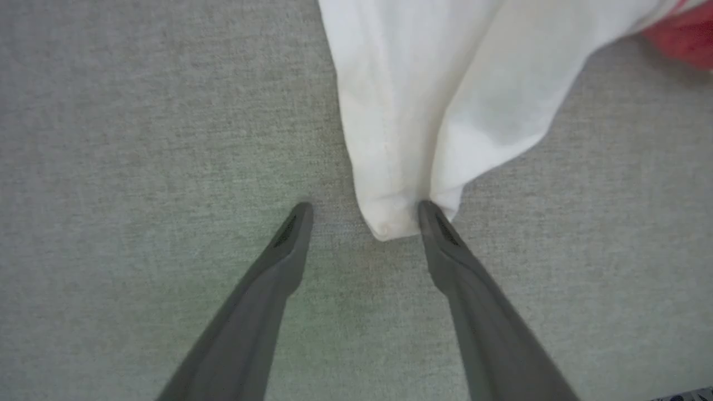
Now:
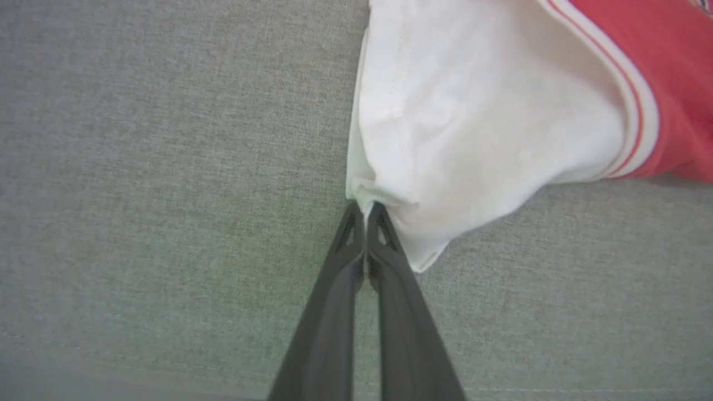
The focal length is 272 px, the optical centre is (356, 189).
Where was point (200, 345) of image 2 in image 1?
out of view
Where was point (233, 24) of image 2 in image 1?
[142, 232]
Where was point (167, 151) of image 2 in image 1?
[147, 353]
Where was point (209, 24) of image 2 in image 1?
[120, 237]
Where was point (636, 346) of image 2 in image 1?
out of view
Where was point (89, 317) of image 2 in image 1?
out of view
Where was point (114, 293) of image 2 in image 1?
out of view
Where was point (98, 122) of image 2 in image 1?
[82, 340]
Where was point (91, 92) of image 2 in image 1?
[61, 318]
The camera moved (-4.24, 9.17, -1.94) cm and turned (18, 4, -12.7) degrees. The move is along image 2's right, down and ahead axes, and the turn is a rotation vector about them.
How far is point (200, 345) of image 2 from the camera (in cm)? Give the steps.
Match in image 1: out of view, so can't triangulate
Depth ≈ 9.7 cm
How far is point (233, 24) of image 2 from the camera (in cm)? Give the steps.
Match in image 1: (142, 232)
Lens distortion: small
With the camera's turn undone = (142, 232) rotated by (-18, -4, 12.7) degrees = (75, 272)
Disparity in y = 272 - 24 = 248 px
Pixels from centre = 272 - 189 = 83 px
Depth = (focal length * move down - pixels from centre * move ahead) / disparity = (272 * 9.17 - 83 * (-1.94)) / 248 = (2494.24 - (-161.02)) / 248 = 2655.26 / 248 = 10.7 cm
